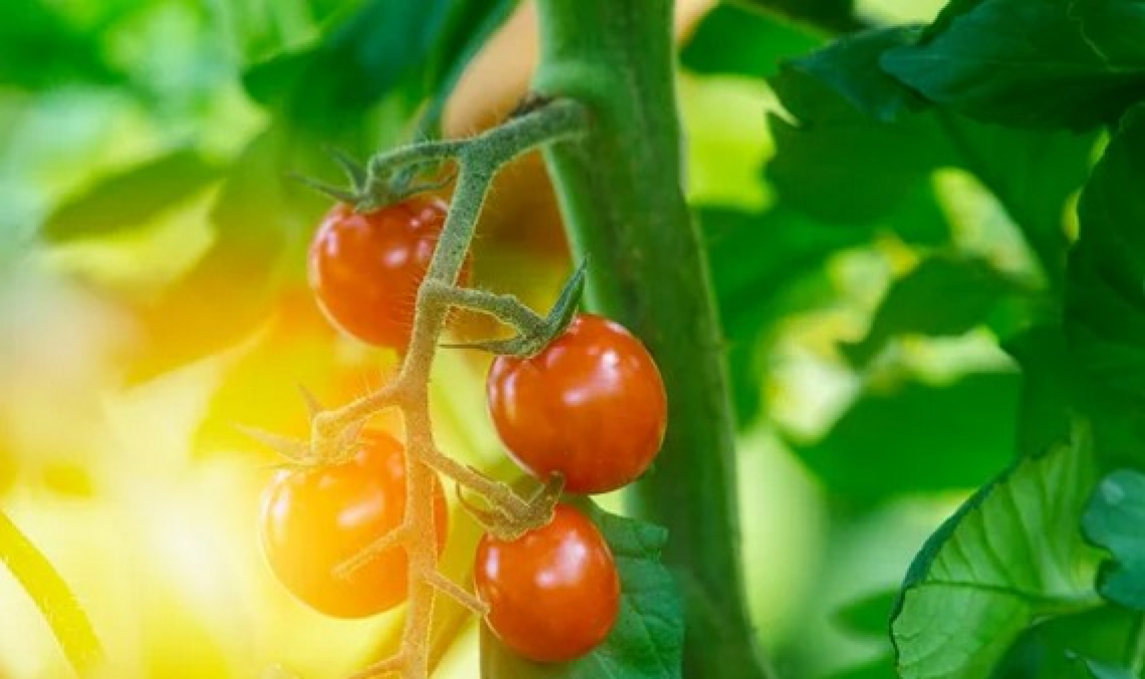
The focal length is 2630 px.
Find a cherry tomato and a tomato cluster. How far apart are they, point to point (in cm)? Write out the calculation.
Cherry tomato: at (342, 529), depth ≈ 40.0 cm
Tomato cluster: at (532, 422), depth ≈ 39.6 cm
Offset across the image ≈ 3.3 cm
Depth offset = 40.0 - 39.6 = 0.4 cm
Distance = √(offset across the image² + depth offset²) = √(3.3² + 0.4²) = 3.3 cm
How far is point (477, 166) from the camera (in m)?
0.399
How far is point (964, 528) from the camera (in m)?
0.395
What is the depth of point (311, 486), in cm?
39.8
